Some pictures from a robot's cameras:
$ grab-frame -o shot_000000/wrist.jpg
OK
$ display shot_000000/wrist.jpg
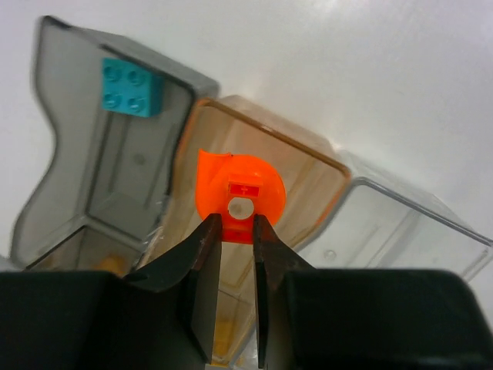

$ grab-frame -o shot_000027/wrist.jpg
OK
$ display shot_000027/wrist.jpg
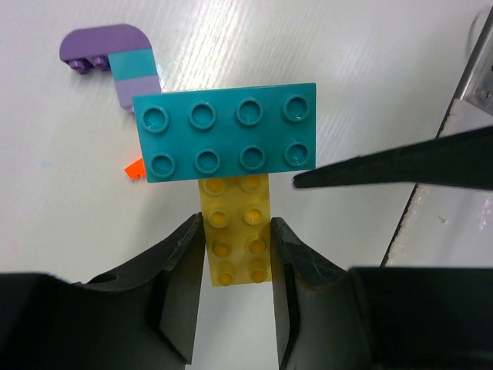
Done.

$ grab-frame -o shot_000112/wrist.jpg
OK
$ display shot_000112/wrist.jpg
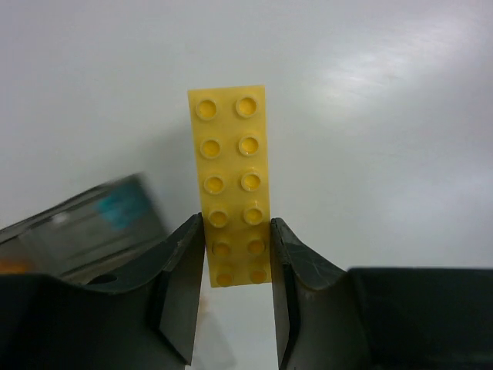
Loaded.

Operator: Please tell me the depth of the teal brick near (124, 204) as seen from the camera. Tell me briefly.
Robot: 27.7 centimetres, roughly.
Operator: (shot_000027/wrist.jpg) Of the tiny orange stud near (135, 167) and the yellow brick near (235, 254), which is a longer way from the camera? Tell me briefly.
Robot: the tiny orange stud
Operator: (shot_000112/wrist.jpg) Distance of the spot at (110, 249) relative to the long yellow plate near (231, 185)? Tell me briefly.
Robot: About 22.5 centimetres, straight-line.
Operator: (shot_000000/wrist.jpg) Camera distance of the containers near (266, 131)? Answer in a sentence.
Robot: It's about 14.1 centimetres away.
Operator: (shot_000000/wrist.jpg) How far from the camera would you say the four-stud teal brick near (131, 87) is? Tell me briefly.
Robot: Around 18.1 centimetres.
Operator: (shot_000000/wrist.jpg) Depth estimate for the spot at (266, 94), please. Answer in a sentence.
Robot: The camera is 19.2 centimetres from the spot at (266, 94).
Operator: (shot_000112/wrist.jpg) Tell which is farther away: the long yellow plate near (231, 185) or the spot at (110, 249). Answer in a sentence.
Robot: That would be the spot at (110, 249).
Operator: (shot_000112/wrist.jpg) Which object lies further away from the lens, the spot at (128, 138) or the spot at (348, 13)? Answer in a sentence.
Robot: It's the spot at (128, 138).
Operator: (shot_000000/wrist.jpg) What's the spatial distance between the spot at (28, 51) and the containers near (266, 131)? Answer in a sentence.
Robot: I get 18.6 centimetres.
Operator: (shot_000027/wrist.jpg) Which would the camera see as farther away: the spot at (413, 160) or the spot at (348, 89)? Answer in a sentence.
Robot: The spot at (348, 89) sits farther back.
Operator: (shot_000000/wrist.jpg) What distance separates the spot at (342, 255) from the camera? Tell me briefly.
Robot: Somewhere near 22.8 centimetres.
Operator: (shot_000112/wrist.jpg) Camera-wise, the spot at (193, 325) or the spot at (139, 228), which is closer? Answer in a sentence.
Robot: The spot at (193, 325) sits closer.
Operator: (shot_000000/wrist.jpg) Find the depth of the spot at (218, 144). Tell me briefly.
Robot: Estimated at 20.8 centimetres.
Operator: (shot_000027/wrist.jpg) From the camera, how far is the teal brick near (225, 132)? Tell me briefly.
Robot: Looks like 10.7 centimetres.
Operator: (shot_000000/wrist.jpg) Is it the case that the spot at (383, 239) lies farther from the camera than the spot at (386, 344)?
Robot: Yes.
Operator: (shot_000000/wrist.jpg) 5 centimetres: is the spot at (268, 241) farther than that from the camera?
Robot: Yes.
